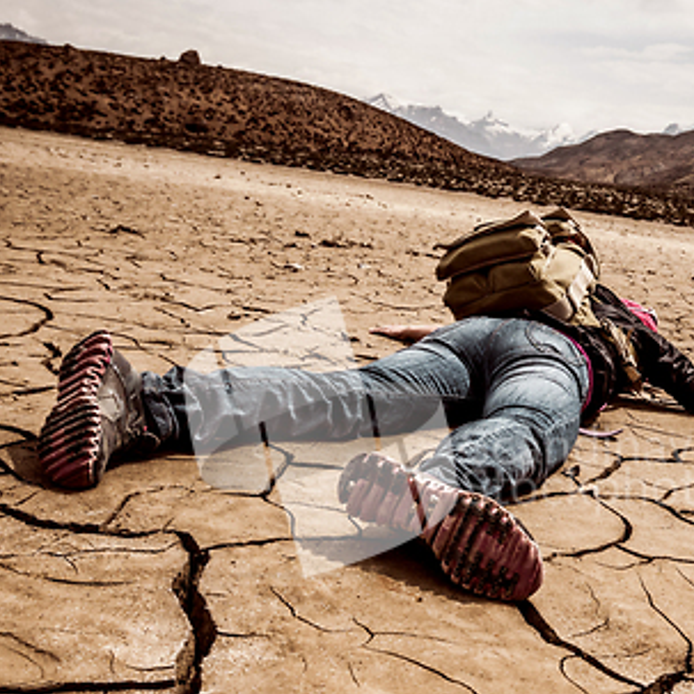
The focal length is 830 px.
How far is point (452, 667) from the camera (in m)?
1.02
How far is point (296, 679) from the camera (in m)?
0.96
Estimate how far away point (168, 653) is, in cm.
97.0
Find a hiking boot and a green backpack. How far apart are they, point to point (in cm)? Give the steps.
Hiking boot: pixel (447, 525), depth ≈ 111.9 cm
Green backpack: pixel (523, 269), depth ≈ 160.6 cm
Difference in the image plane ≈ 46.4 cm
Depth difference = 160.6 − 111.9 = 48.7 cm
Distance = √(difference in the image plane² + depth difference²) = √(46.4² + 48.7²) = 67.3 cm
